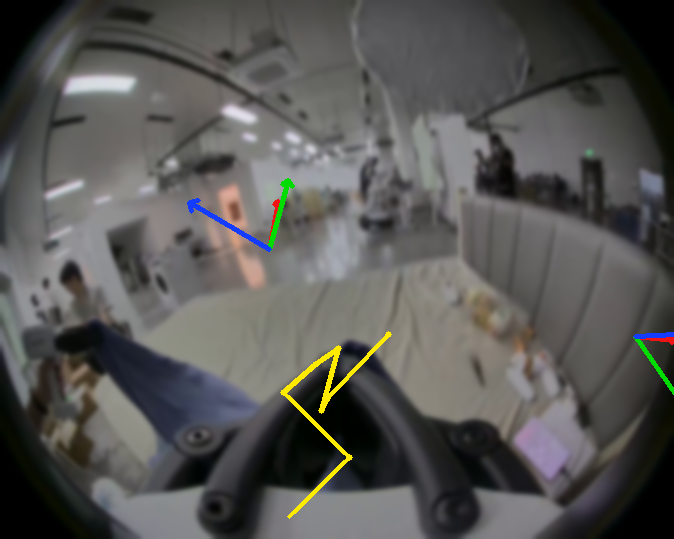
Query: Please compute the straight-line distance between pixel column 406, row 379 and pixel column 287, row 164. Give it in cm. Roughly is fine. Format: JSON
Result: {"result_cm": 755}
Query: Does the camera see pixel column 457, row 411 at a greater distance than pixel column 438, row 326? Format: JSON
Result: {"result": false}
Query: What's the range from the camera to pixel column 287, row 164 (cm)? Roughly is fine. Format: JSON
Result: {"result_cm": 646}
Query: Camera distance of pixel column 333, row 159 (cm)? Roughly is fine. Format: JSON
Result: {"result_cm": 642}
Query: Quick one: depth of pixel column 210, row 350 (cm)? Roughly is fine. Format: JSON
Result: {"result_cm": 72}
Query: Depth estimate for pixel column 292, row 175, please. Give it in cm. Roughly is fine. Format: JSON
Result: {"result_cm": 662}
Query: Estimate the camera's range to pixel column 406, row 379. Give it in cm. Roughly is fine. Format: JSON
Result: {"result_cm": 45}
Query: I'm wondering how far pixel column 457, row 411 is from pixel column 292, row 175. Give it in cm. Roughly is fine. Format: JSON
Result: {"result_cm": 755}
